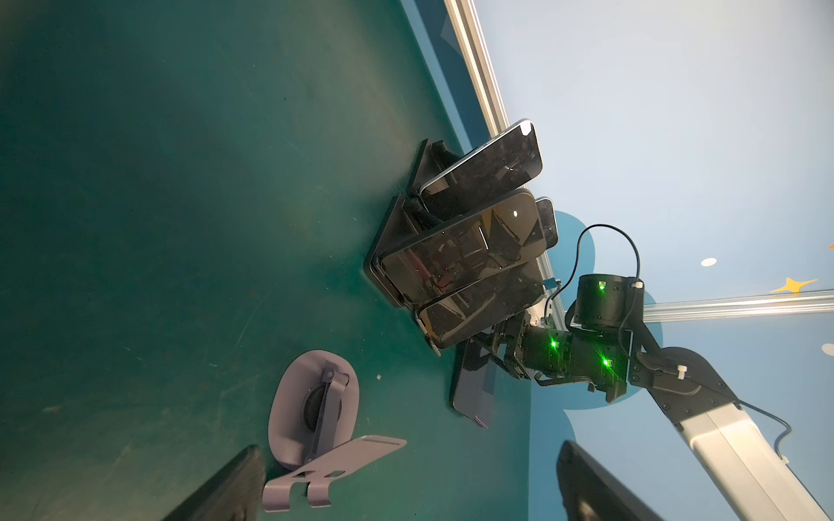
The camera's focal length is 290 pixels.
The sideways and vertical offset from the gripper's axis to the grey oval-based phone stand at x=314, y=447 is 6.7 cm to the left and 10.2 cm down.
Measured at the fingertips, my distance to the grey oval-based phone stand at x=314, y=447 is 14.4 cm.
